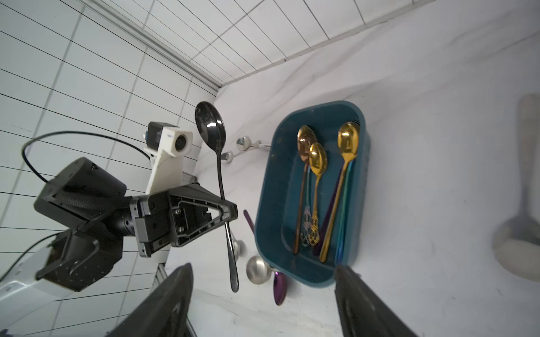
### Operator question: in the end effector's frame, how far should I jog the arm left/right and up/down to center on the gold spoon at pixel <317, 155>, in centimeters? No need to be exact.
9 right and 4 down

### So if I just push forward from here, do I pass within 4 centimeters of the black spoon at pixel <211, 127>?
no

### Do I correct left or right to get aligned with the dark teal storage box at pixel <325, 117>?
right

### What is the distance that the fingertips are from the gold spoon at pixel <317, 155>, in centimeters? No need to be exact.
26

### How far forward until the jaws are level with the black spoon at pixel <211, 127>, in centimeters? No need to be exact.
14

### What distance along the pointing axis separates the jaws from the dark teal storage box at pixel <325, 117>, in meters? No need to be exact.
0.26

